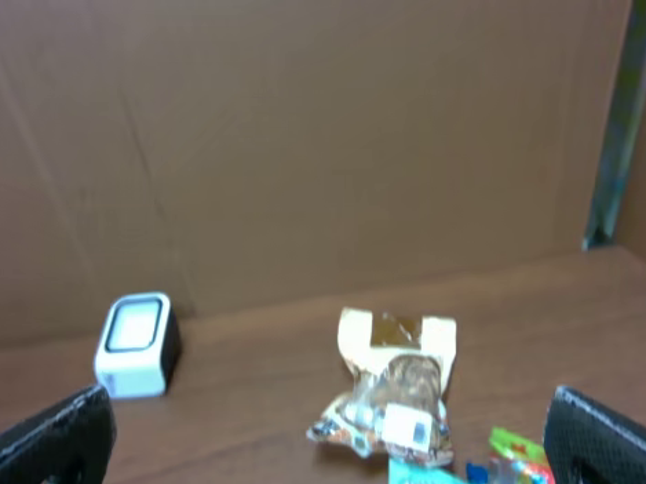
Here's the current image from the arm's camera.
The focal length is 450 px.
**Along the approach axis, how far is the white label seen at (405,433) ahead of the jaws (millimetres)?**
275 mm

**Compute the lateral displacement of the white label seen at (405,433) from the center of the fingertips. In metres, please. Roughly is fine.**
Right: 0.08 m

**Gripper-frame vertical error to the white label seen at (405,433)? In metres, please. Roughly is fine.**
Down: 0.30 m

